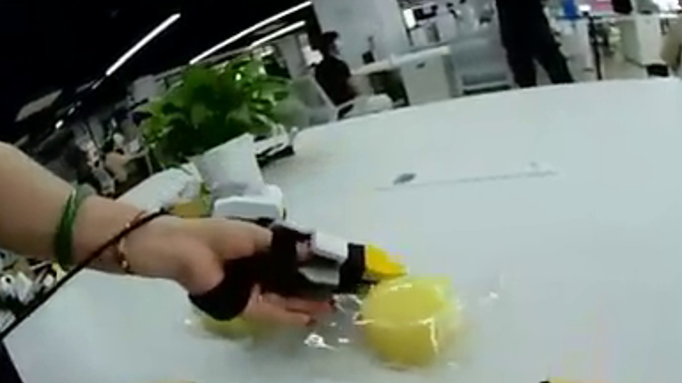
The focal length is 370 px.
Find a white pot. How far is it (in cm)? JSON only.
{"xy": [229, 169], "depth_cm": 80.3}
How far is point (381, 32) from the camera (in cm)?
473.8
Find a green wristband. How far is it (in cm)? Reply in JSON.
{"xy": [62, 238], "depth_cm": 21.6}
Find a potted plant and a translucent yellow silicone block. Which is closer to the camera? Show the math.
Potted plant: pixel (209, 114), depth ~ 70.4 cm
Translucent yellow silicone block: pixel (410, 314), depth ~ 27.4 cm
Compare the depths: 27.4 < 70.4
Closer to the camera: translucent yellow silicone block
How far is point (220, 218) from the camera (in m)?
0.289
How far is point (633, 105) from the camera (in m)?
0.635
